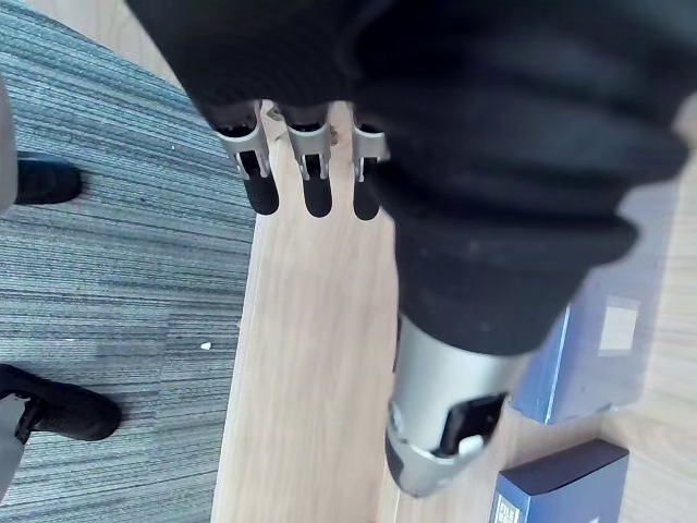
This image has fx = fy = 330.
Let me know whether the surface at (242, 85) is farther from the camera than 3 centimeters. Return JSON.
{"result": true}

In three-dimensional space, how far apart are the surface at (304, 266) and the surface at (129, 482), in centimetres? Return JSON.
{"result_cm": 45.0}

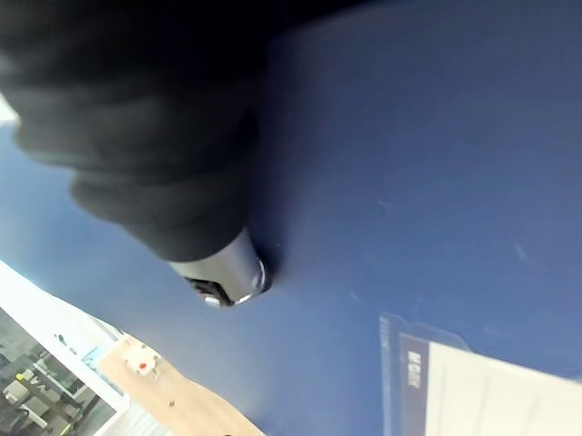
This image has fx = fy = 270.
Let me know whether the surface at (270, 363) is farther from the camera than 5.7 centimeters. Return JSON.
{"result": true}

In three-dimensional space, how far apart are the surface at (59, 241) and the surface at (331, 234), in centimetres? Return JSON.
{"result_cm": 18.2}

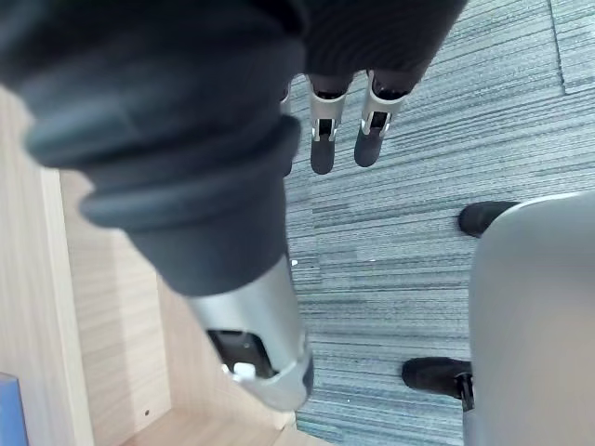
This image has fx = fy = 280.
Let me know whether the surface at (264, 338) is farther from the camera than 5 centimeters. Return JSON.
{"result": true}

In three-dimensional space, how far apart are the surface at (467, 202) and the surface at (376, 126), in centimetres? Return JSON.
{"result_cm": 46.0}

